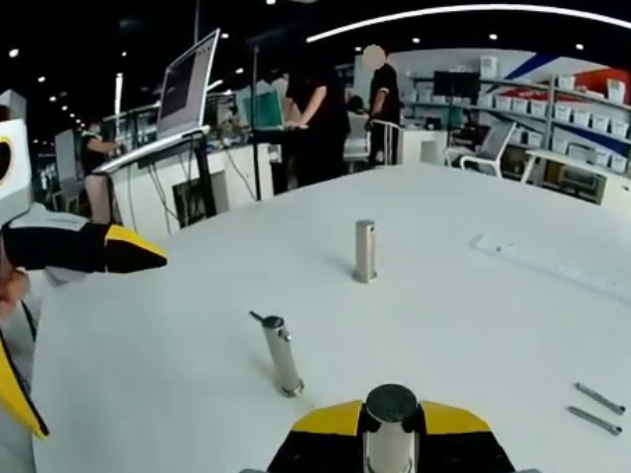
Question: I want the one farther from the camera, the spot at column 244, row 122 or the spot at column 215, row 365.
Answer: spot at column 244, row 122

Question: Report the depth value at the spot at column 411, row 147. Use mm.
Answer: 3448

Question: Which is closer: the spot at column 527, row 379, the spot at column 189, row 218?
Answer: spot at column 527, row 379

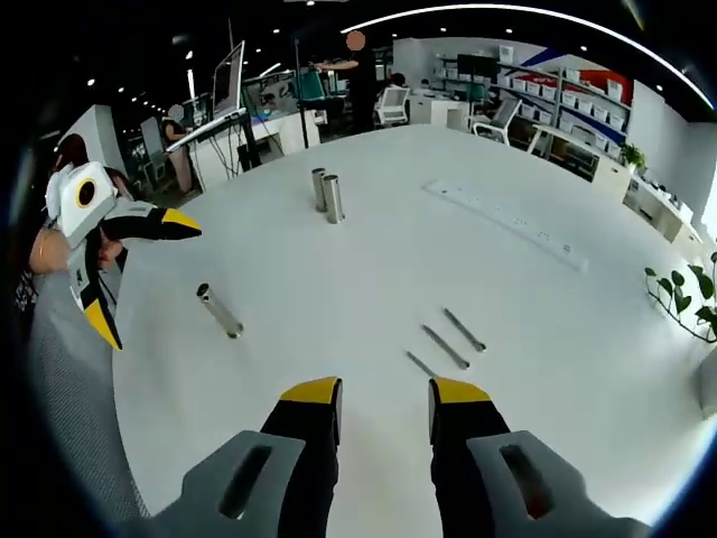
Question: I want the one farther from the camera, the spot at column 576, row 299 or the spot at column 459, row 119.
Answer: spot at column 459, row 119

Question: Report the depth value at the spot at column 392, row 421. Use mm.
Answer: 144

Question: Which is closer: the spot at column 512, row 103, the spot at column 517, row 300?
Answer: spot at column 517, row 300

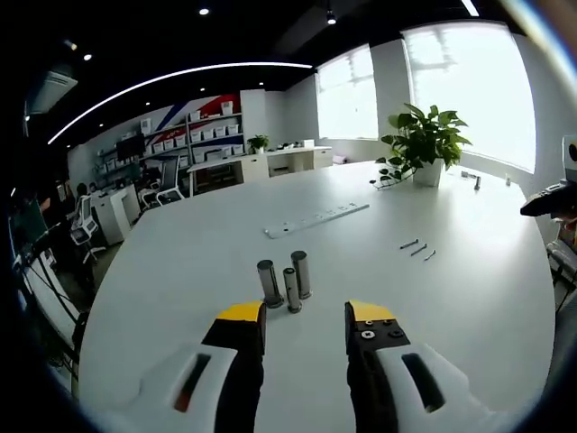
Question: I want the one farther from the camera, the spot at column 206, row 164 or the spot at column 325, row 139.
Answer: spot at column 325, row 139

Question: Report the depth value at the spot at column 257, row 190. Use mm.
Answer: 755

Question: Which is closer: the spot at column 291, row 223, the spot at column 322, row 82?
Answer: spot at column 291, row 223

